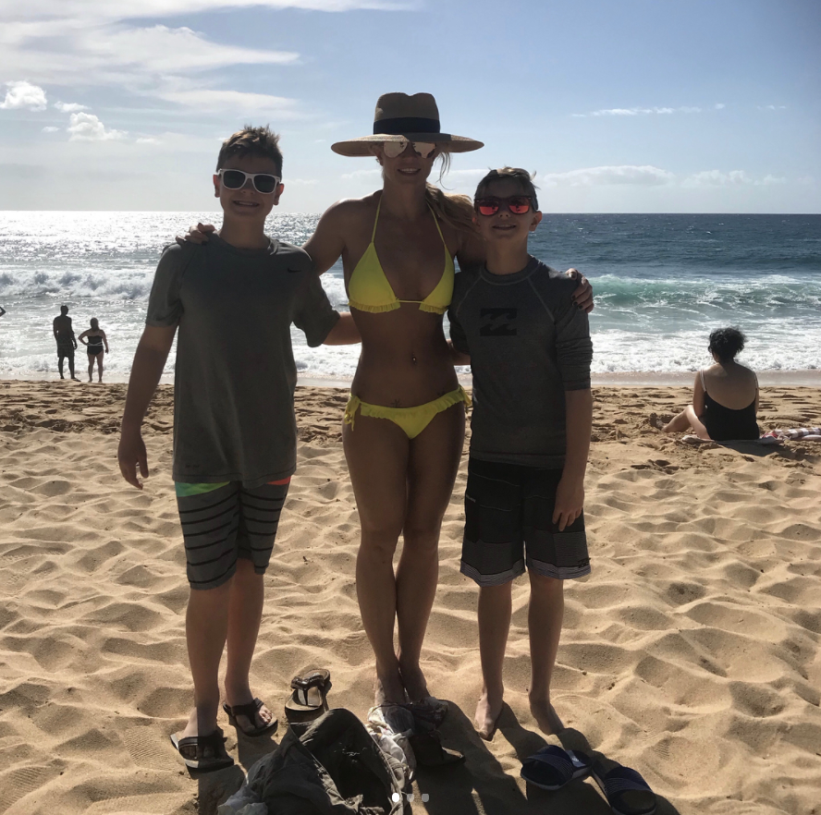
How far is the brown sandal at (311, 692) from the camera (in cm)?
261.5
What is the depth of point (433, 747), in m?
2.291
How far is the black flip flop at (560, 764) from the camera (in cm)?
219.1
